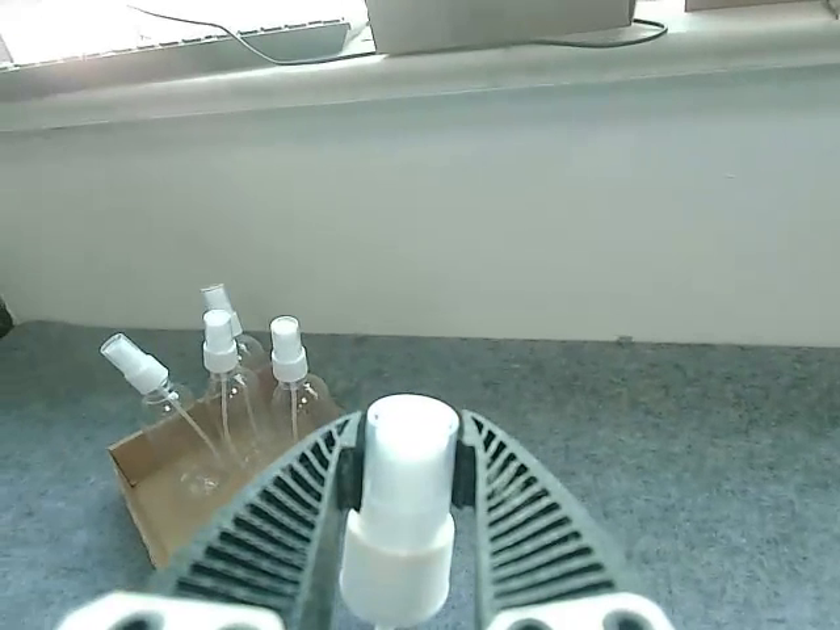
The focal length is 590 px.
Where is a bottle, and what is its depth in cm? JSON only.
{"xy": [173, 433], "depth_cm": 44.4}
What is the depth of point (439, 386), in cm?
52.3
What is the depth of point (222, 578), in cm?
8.1
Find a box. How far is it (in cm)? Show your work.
Location: (403, 25)
Opposite edges: (372, 26), (621, 26)
Size in pixels = 621 - 372 = 249 px
Actual size ~ 16.9 cm
Distance = focal length * actual size / size in pixels = 590 * 16.9 / 249 = 40.0 cm
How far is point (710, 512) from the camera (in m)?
0.38
